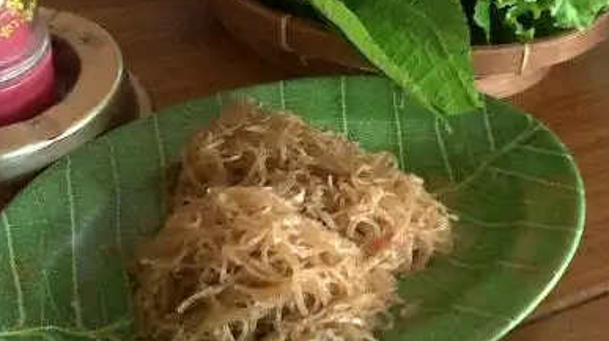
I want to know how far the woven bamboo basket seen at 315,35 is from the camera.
739 mm.
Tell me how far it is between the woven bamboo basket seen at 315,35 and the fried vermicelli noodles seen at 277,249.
124 mm.
